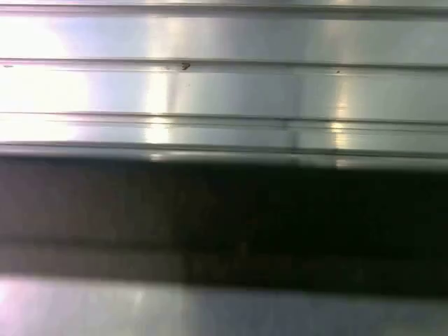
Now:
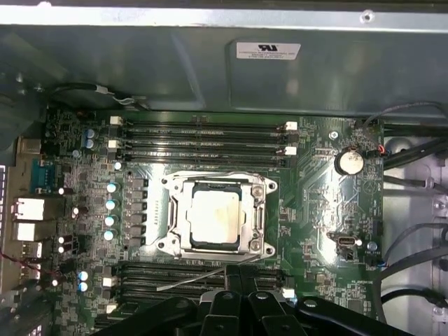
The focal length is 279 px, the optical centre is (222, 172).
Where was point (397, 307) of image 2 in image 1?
out of view
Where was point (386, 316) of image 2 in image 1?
out of view
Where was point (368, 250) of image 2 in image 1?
out of view
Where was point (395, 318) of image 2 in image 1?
out of view
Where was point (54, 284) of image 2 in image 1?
out of view
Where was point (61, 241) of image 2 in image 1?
out of view
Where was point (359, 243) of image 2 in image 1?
out of view
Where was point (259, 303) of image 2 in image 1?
on the gripper
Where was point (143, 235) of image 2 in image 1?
out of view
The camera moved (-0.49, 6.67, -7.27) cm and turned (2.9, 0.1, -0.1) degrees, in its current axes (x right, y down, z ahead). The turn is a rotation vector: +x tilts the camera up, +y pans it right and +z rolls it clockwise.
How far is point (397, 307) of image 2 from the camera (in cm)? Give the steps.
In image 1: out of view, so can't triangulate
Depth by eye ≈ 24.9 cm
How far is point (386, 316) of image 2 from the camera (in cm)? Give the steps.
In image 1: out of view, so can't triangulate
Depth by eye ≈ 24.9 cm
